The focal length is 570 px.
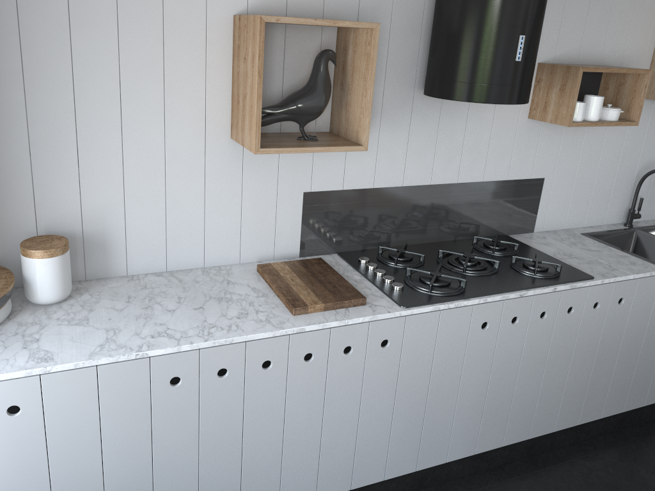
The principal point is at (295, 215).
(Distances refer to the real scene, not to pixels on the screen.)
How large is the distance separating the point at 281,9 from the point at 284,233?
90 centimetres

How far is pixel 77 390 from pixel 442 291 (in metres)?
1.34

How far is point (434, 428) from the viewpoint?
2.32m

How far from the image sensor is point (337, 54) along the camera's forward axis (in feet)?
7.33

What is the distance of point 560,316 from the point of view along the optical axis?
240 cm

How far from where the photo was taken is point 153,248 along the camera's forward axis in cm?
222

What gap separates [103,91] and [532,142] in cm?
202

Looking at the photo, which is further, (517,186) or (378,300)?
(517,186)

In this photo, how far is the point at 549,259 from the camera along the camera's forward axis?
2.61 meters

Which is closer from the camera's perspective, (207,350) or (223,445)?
(207,350)

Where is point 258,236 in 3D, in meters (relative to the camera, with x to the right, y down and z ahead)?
(-0.15, 0.09, 2.37)

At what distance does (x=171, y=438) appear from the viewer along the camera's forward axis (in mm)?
1840

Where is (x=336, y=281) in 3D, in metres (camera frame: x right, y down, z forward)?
(0.16, 0.26, 2.20)

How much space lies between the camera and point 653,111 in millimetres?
3053

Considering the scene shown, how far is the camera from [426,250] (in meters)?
2.64

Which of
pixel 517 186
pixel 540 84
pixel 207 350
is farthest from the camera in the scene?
pixel 517 186

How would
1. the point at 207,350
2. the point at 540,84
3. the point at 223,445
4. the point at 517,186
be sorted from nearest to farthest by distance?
the point at 207,350 → the point at 223,445 → the point at 540,84 → the point at 517,186

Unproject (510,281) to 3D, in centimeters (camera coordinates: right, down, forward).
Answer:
(90, 28, 235)

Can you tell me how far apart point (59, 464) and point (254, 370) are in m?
0.65

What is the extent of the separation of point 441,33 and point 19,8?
1484 mm

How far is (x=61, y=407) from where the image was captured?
166cm

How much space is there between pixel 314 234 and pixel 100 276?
0.90 metres
